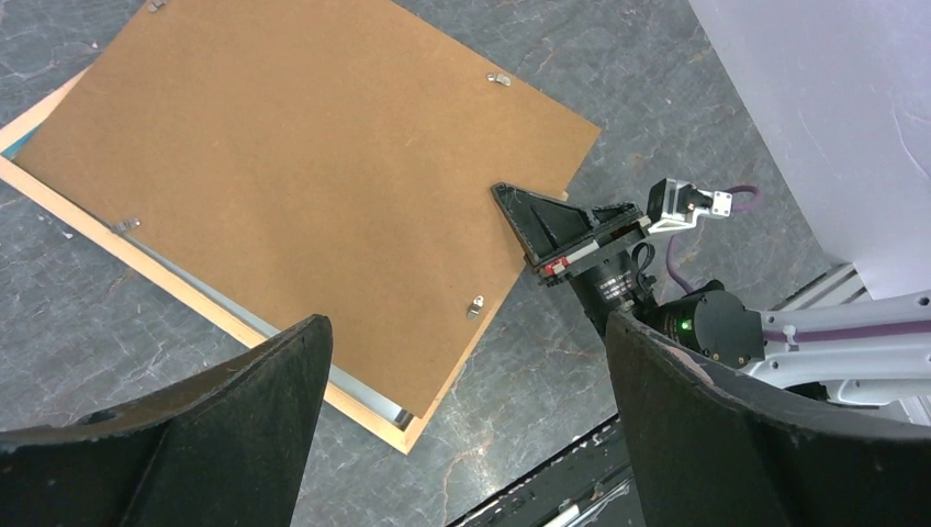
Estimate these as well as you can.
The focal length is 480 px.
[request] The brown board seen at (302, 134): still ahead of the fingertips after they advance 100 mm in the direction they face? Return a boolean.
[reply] true
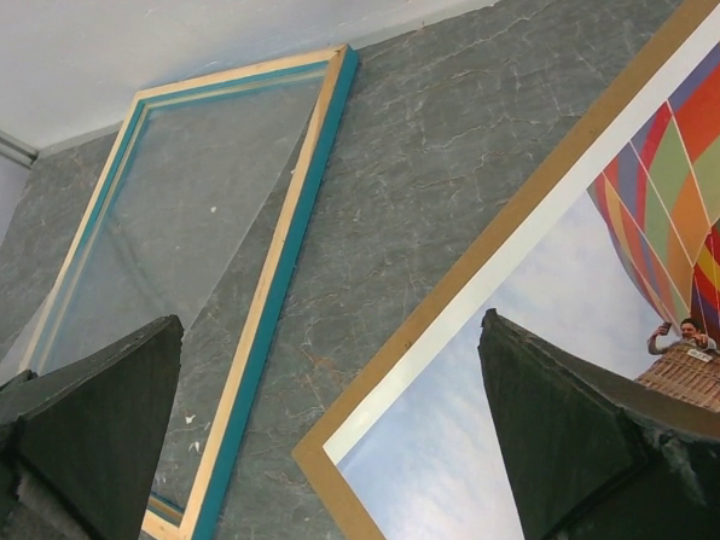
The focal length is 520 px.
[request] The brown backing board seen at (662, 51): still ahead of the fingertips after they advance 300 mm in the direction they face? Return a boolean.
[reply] false
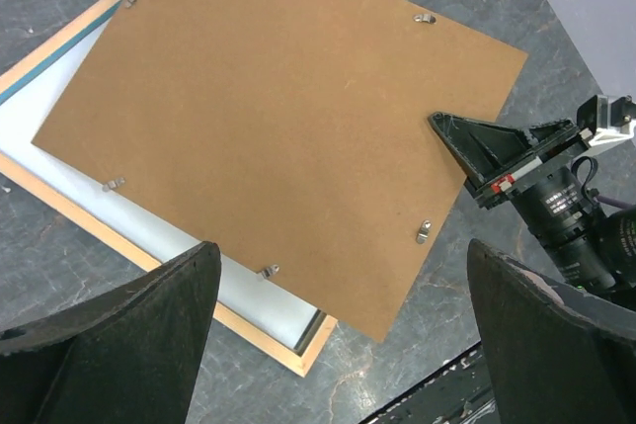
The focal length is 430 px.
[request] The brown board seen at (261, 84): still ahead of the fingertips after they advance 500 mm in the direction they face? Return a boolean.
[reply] false
